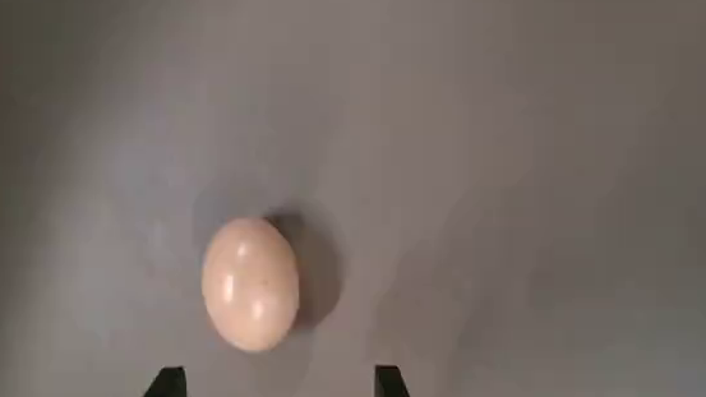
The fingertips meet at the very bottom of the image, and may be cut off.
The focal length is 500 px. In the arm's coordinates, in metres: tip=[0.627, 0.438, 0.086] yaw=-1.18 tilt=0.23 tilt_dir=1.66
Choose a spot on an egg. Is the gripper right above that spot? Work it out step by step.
Egg: at (250, 263)
Where the gripper would land: (330, 315)
Offset right in the picture ≈ -0.028 m
Offset up in the picture ≈ 0.030 m
Picture right, in the arm's axes = (cos(yaw), sin(yaw)) = (cos(-1.18), sin(-1.18)) = (0.381, -0.925)
Picture up, in the arm's axes = (-sin(yaw), cos(yaw)) = (0.925, 0.381)
Move = offset right × picture right + offset up × picture up = -0.028 × (0.381, -0.925) + 0.030 × (0.925, 0.381) = (0.017, 0.037) m
Goal = tip + move = (0.627, 0.438) + (0.017, 0.037) = (0.644, 0.475) m
Length of the move = √(0.017² + 0.037²) = 0.041 m
Lined up (within 0.02 m)? 0.041 ≥ 0.02, so no
